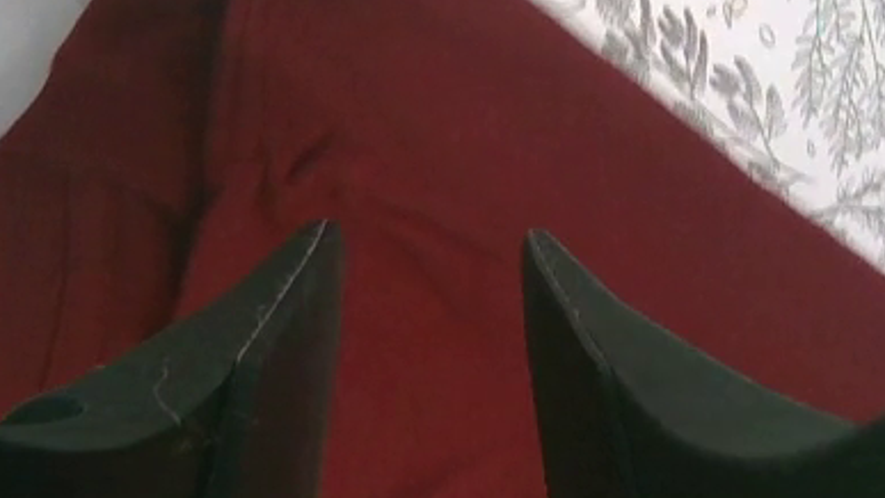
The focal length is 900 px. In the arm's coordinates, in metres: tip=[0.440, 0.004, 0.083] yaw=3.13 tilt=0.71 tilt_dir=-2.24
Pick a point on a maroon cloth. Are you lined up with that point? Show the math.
Maroon cloth: pixel (296, 58)
Where the gripper would land, going straight down: (299, 135)
Error right in the image: about 0.000 m
Error up in the image: about 0.018 m
Image right, in the arm's axes = (cos(yaw), sin(yaw)) = (cos(3.13), sin(3.13)) = (-1.000, 0.012)
Image up, in the arm's axes = (-sin(yaw), cos(yaw)) = (-0.012, -1.000)
Move = error right * image right + error up * image up = 0.000 * (-1.000, 0.012) + 0.018 * (-0.012, -1.000) = (0.000, -0.018) m
Goal = tip + move = (0.440, 0.004) + (0.000, -0.018) = (0.440, -0.014) m
Distance to move = sqrt(0.000^2 + (-0.018)^2) = 0.018 m
Lined up (within 0.02 m)? 0.018 < 0.02, so yes
